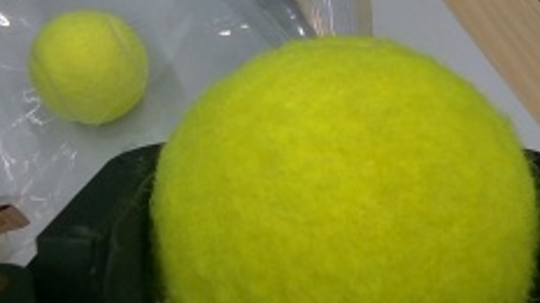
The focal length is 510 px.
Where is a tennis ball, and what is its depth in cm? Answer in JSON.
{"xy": [343, 201], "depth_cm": 6.7}
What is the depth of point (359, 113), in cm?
7.3
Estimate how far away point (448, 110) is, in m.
0.077
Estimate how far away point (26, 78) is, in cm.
33.3
